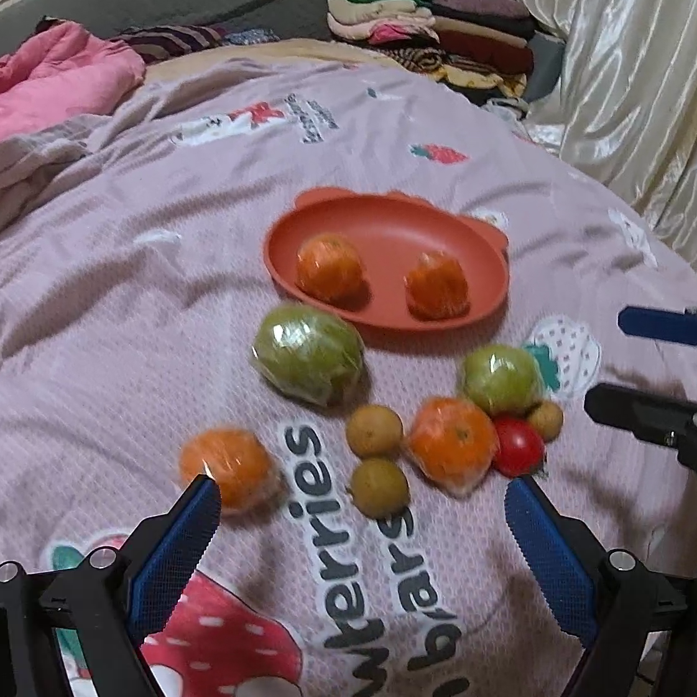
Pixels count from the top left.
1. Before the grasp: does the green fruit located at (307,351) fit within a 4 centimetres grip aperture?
No.
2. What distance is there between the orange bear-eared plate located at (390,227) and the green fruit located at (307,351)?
The distance is about 14.8 centimetres.
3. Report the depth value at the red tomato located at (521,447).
It's about 17.5 centimetres away.
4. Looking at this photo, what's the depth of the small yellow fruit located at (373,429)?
Its depth is about 16.9 centimetres.
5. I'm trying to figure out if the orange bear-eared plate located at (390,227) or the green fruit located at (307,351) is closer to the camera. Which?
The green fruit is closest.
